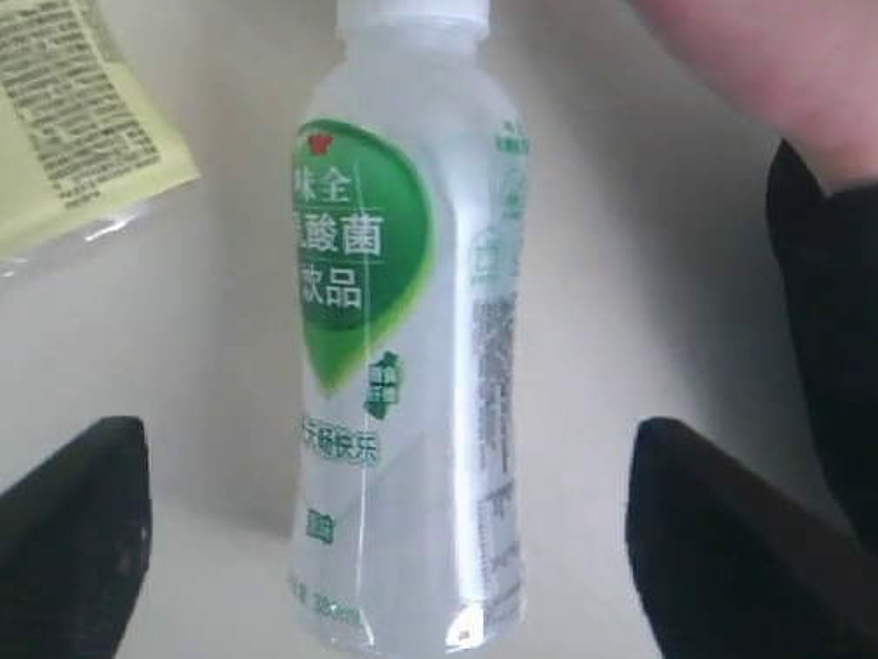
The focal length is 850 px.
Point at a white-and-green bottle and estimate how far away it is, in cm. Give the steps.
Location: (390, 312)
Edges: (299, 302), (514, 302)
Span in pixels = 514 − 299 = 215 px
Actual span ≈ 5.5 cm
Depth = focal length × actual span ÷ span in pixels = 850 × 5.5 ÷ 215 = 21.7 cm
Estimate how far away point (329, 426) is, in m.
0.21
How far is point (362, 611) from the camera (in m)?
0.20
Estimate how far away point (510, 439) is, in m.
0.22
